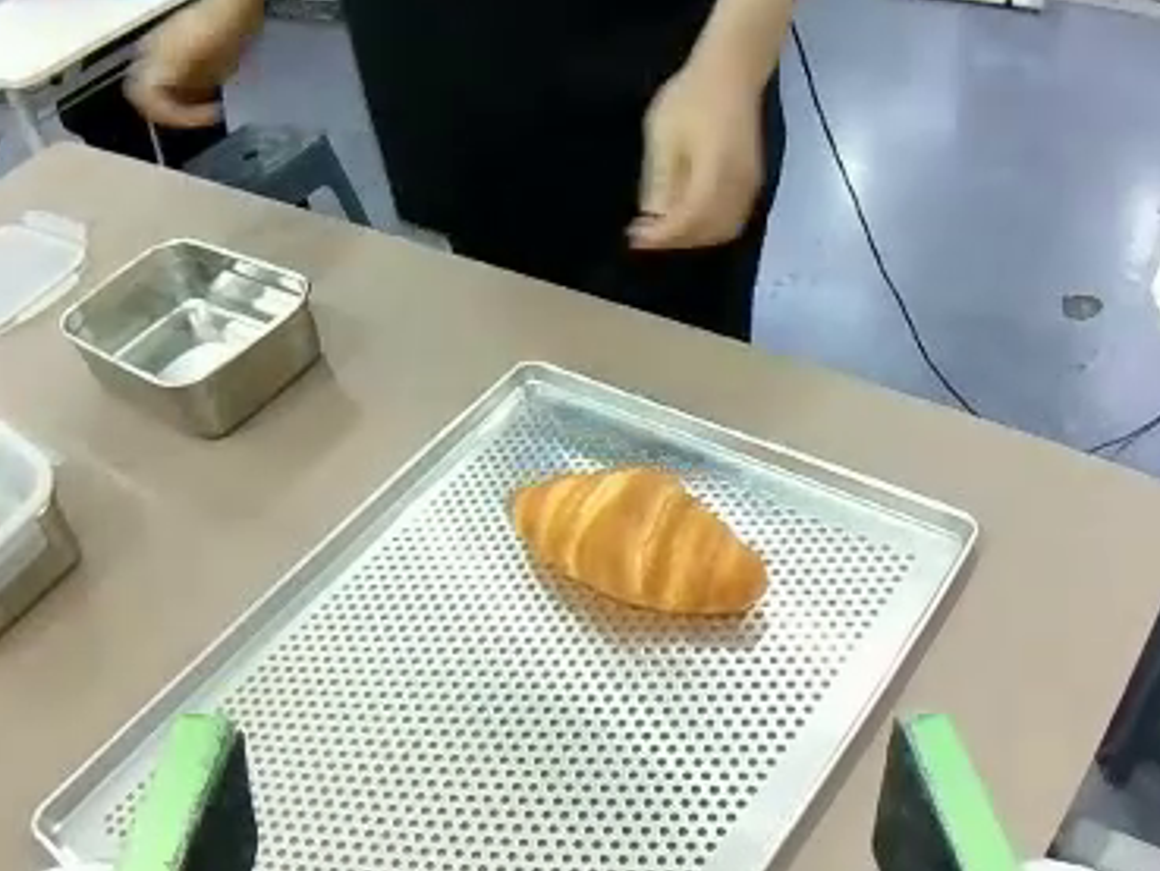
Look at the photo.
To grasp the golden-brown crescent-shaped bread, what opening width is needed, in mm?
74 millimeters.
The golden-brown crescent-shaped bread: how long, in mm?
129 millimeters.
Not the pixel distance, the real one: how far is the golden-brown crescent-shaped bread at (639, 539) from the silver perforated metal tray at (410, 793), in mm?
162 millimeters.
what is distance of the golden-brown crescent-shaped bread to the camera
Answer in mm.
540 millimeters.
